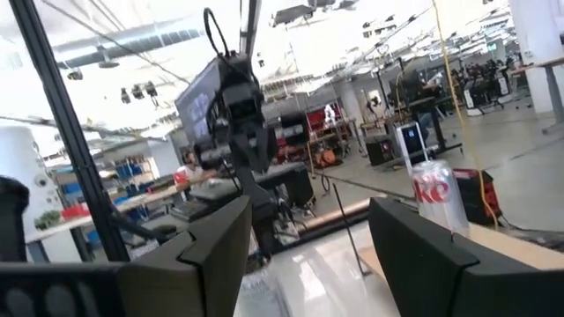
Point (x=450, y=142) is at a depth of 444 cm.
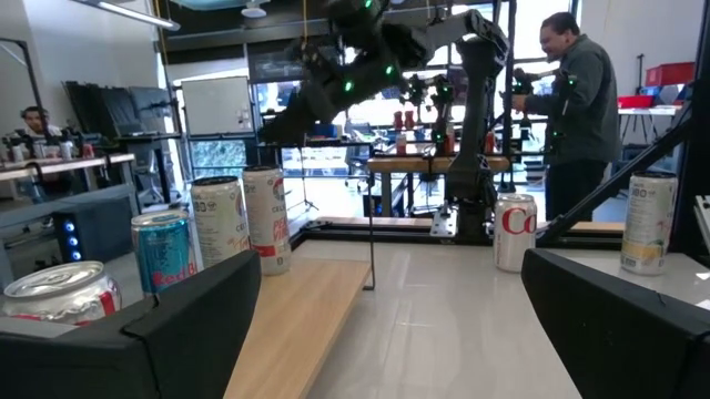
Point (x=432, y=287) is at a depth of 57 cm.
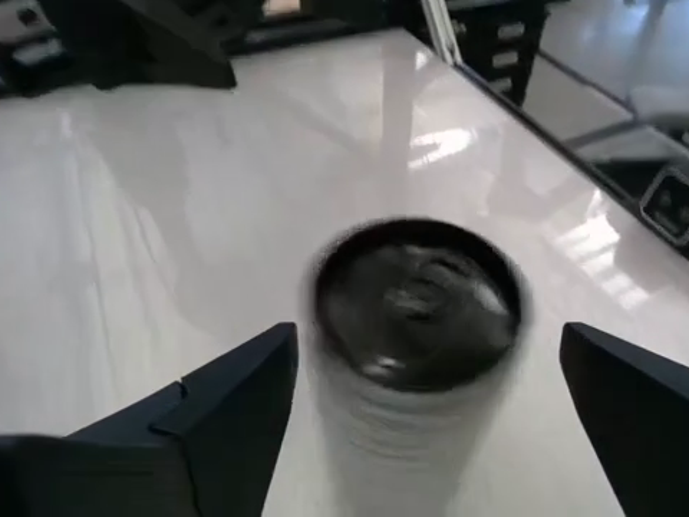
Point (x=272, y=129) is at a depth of 46 cm.
